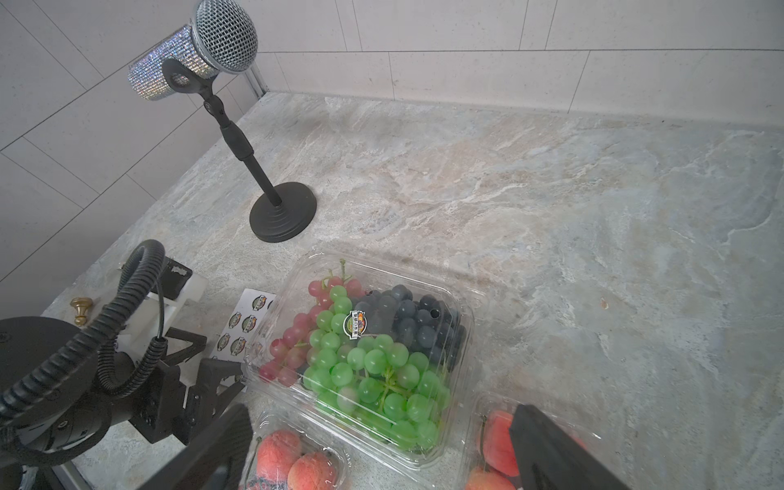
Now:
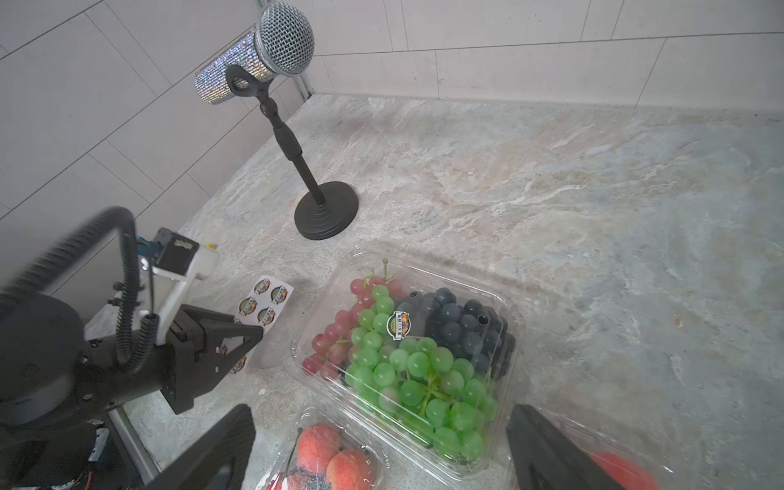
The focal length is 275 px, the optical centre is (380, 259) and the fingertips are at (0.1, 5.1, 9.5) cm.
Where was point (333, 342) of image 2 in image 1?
[292, 346]
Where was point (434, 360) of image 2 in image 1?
[390, 356]
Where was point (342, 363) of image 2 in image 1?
[300, 367]
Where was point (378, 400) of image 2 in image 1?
[336, 400]
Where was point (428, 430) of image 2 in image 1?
[385, 425]
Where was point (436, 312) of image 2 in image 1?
[393, 309]
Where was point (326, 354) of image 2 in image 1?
[284, 359]
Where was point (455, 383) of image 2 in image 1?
[411, 376]
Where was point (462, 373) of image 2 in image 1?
[417, 367]
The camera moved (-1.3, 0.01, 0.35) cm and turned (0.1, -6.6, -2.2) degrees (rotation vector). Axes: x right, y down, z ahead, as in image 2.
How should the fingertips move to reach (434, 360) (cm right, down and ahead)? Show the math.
Match in image 1: (390, 356)
Lens distortion: small
Without the rotation = (390, 356) rotated by (-0.1, 6.6, 2.2) degrees = (418, 358)
Parallax in x = 418 - 434 = -16 px
Pixels from centre = 418 - 380 = 38 px
Depth = (focal length * move right - pixels from centre * move ahead) / parallax = (275 * (-1.3) - 38 * 0.35) / (-16) = (-357.5 - 13.3) / (-16) = -370.8 / (-16) = 23.2 cm
Right of the camera: about 4.6 cm
Down from the camera: about 7.9 cm
From the fingertips = (right, down, depth) - fingertips = (4.6, 7.9, 23.2) - (0.1, 5.1, 9.5) = (4.5, 2.8, 13.7) cm
If I closed now, would that point be between the fingertips? no
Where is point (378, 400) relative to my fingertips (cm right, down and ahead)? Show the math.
Match in image 1: (336, 400)
Lens distortion: small
Without the rotation = (336, 400) rotated by (-0.1, 6.6, 2.2) degrees = (363, 398)
Parallax in x = 363 - 378 = -15 px
Pixels from centre = 363 - 380 = -17 px
Depth = (focal length * move right - pixels from centre * move ahead) / parallax = (275 * (-1.3) - (-17) * 0.35) / (-15) = (-357.5 - (-5.95)) / (-15) = -351.55 / (-15) = 23.4 cm
Right of the camera: about -0.1 cm
Down from the camera: about 11.2 cm
From the fingertips = (right, down, depth) - fingertips = (-0.1, 11.2, 23.4) - (0.1, 5.1, 9.5) = (-0.2, 6.1, 13.9) cm
If I closed now, would that point be between the fingertips? no
